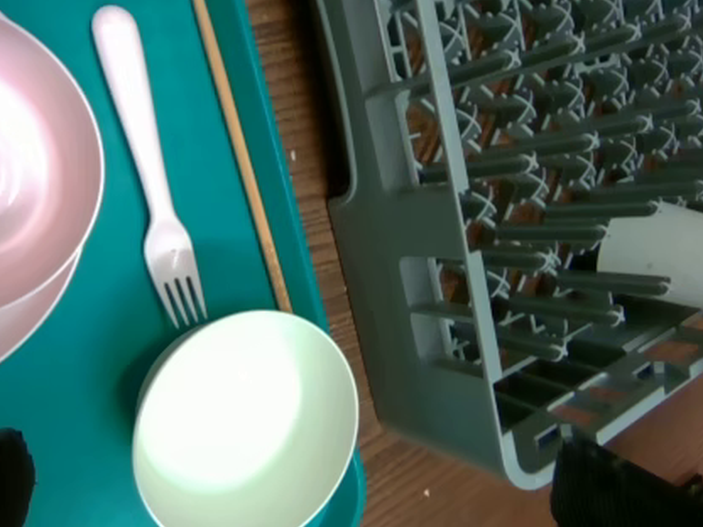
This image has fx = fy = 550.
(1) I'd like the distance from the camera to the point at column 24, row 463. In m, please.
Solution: It's roughly 0.090 metres from the lens.
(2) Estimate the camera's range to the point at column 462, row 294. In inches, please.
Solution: It's about 11.8 inches away.
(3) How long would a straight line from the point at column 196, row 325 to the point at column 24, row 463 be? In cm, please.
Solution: Somewhere around 19.8 centimetres.
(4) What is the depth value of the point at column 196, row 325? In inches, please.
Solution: About 11.3 inches.
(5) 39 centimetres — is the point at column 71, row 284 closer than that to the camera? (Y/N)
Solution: Y
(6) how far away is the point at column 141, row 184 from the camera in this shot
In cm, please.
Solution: 26.8 centimetres or so.
